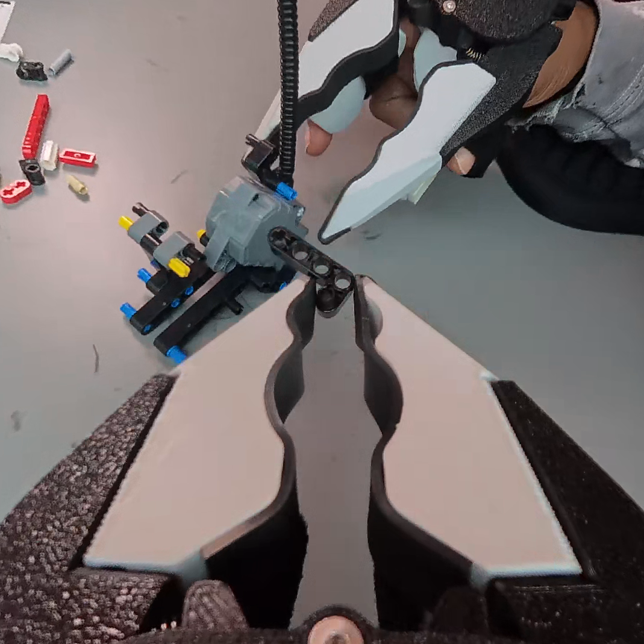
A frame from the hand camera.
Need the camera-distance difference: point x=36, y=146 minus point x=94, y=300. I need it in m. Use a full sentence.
From the viewpoint, point x=36, y=146 is farther than point x=94, y=300 by approximately 0.051 metres.

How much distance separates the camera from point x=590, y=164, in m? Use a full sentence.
The camera depth at point x=590, y=164 is 0.329 metres.

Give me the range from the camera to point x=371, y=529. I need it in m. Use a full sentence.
The depth of point x=371, y=529 is 0.079 metres.

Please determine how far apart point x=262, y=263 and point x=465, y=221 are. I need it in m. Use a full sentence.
The distance of point x=262, y=263 from point x=465, y=221 is about 0.147 metres.

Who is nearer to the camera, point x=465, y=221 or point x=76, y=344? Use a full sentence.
Comparing point x=465, y=221 and point x=76, y=344, the smaller distance from the camera belongs to point x=76, y=344.

